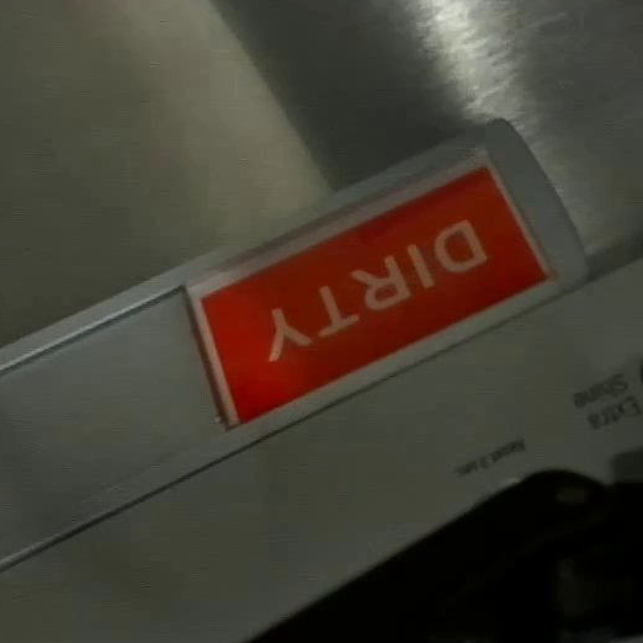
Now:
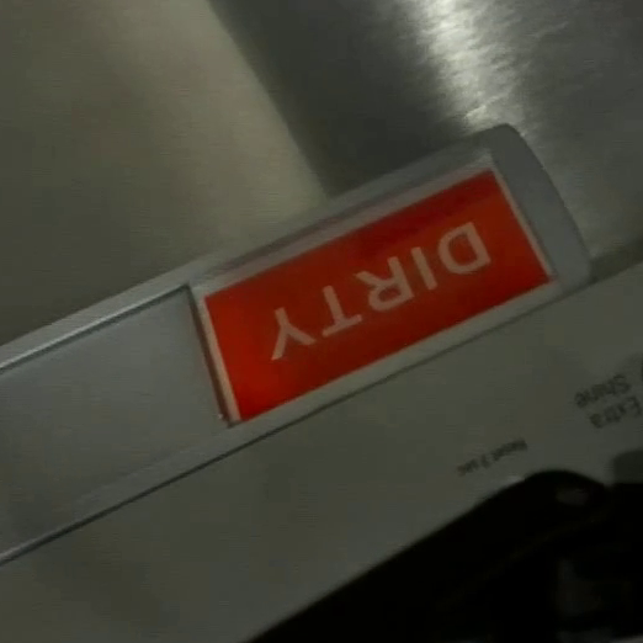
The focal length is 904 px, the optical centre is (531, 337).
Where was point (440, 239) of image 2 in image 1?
[436, 237]
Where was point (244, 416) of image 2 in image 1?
[242, 419]
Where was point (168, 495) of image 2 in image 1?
[167, 499]
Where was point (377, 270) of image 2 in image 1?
[373, 268]
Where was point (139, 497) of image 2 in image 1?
[139, 500]
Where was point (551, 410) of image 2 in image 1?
[549, 410]
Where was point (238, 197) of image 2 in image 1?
[232, 196]
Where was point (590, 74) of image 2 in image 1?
[586, 66]
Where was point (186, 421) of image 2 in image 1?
[184, 424]
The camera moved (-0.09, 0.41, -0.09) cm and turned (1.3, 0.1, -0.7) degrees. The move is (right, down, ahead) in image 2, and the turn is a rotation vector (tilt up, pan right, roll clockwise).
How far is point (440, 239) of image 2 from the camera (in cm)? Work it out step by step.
In image 1: (436, 237)
Lens distortion: small
With the camera's turn undone = (436, 237) rotated by (-1.3, -0.1, 0.7) degrees = (436, 257)
Parallax in y = 257 − 239 = 18 px
Pixels from centre = 257 − 337 = -80 px
Depth = (focal length × move down − pixels from centre × move ahead) / parallax = (904 × 0.41 − (-80) × (-0.09)) / 18 = (370.64 − 7.2) / 18 = 363.44 / 18 = 20.2 cm
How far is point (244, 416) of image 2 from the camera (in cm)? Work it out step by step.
In image 1: (242, 419)
Lens distortion: small
With the camera's turn undone = (242, 419) rotated by (-1.3, -0.1, 0.7) degrees = (238, 436)
Parallax in y = 436 − 416 = 20 px
Pixels from centre = 436 − 337 = 99 px
Depth = (focal length × move down − pixels from centre × move ahead) / parallax = (904 × 0.41 − 99 × (-0.09)) / 20 = (370.64 − (-8.91)) / 20 = 379.55 / 20 = 19.0 cm
